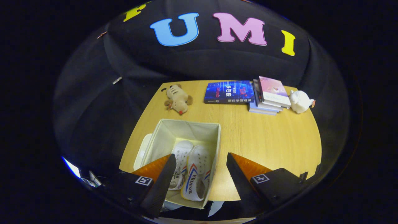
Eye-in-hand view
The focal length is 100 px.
Of the surface at (244, 95) and the counter at (268, 140), which is a longer way from the camera? Answer: the surface at (244, 95)
Judge whether the surface at (195, 93) lies more than 1000 millimetres away from the camera. Yes or no? Answer: no
Checking: how far is the surface at (195, 93) from the counter at (268, 140)? Answer: 527 millimetres
Depth estimate for the surface at (193, 107), please. Answer: 574 millimetres
If I'm looking through this camera, how far away is the surface at (218, 103)? Answer: 560 millimetres
How far is the surface at (218, 103) from the surface at (114, 101)? Answer: 906 millimetres
How far does the camera sit from the surface at (114, 101)? Answer: 672 millimetres
please estimate depth for the surface at (210, 124) Answer: 276 millimetres
